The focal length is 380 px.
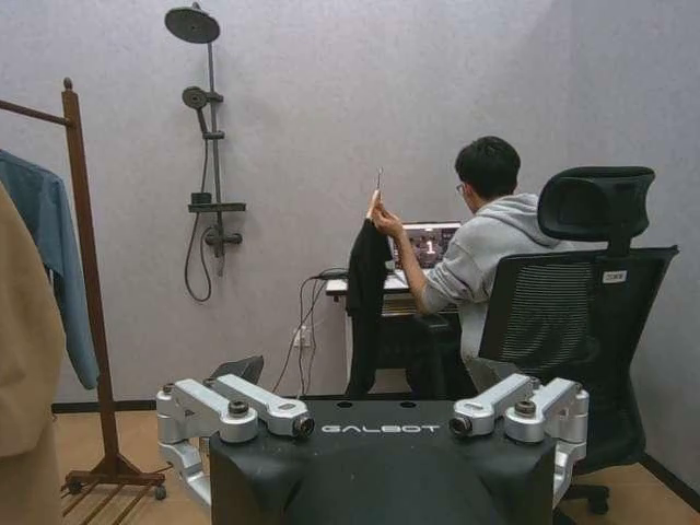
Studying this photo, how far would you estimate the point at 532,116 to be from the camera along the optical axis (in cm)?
197.1

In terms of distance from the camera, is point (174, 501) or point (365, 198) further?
point (365, 198)

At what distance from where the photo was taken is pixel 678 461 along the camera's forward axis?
1.442 meters

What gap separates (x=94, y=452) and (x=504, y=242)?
202.7 cm

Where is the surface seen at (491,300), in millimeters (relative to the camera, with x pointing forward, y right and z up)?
(896, 337, -124)

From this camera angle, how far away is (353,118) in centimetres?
192.6

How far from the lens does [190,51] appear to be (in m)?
1.861

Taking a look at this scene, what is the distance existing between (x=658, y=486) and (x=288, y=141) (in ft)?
7.108

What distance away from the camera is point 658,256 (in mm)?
906

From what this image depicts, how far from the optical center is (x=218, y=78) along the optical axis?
1880 millimetres

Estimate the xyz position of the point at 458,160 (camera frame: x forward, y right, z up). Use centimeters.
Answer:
(120.2, 34.7, 27.8)

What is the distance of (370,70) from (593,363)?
1.596 metres

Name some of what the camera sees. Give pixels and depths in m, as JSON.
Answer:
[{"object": "garment", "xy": [366, 289], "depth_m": 1.141}]

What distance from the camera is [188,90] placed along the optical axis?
1.703m

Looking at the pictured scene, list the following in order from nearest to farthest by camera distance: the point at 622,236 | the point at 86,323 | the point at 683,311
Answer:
the point at 622,236 < the point at 86,323 < the point at 683,311

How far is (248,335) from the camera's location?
79.50 inches

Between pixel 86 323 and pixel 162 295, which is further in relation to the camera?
pixel 162 295

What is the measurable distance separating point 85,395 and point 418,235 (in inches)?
78.19
